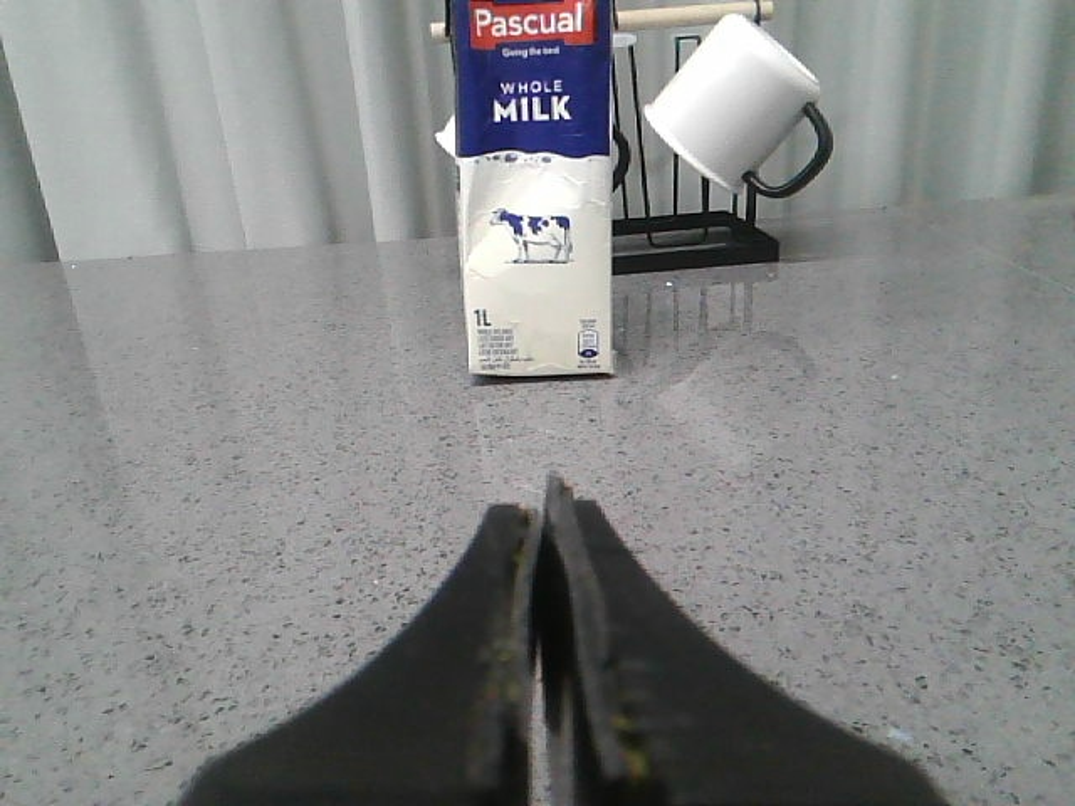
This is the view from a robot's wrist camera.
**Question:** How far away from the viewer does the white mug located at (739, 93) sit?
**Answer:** about 21.0 inches

